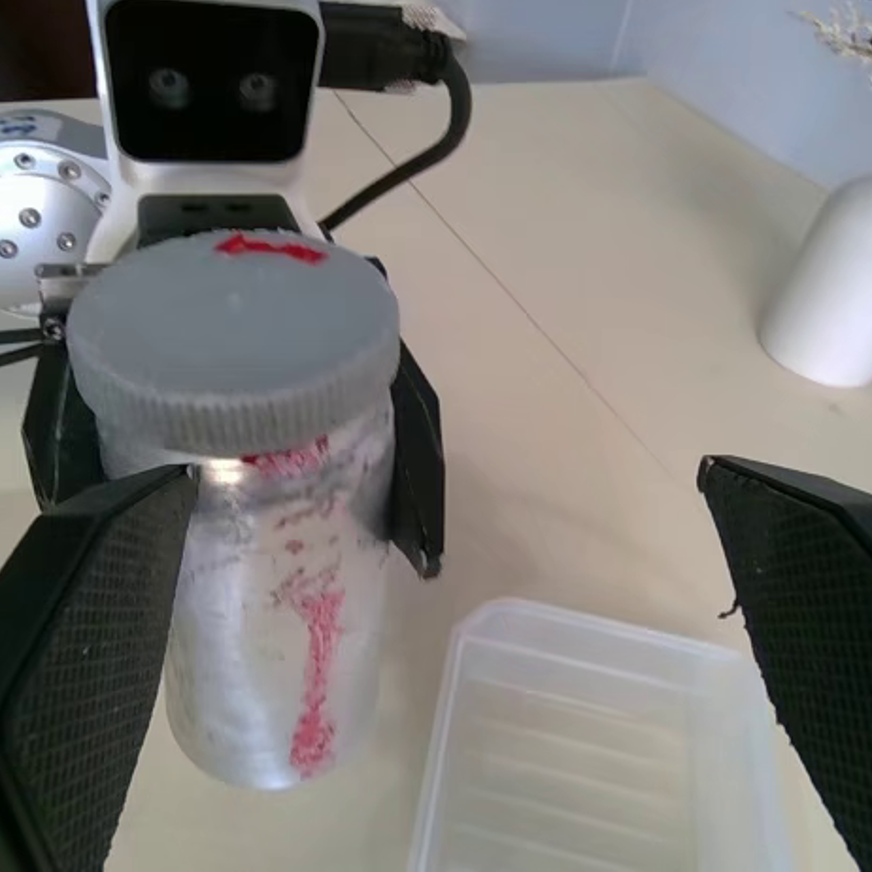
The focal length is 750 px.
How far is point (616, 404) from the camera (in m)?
0.427
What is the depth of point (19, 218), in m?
0.207
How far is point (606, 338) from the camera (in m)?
0.473
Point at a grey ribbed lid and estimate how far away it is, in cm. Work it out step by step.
Location: (227, 342)
Endpoints: (68, 343), (397, 343)
Apparent size = 397 − 68 = 329 px
True size ≈ 4.8 cm
Depth = focal length × true size ÷ apparent size = 750 × 4.8 ÷ 329 = 10.9 cm
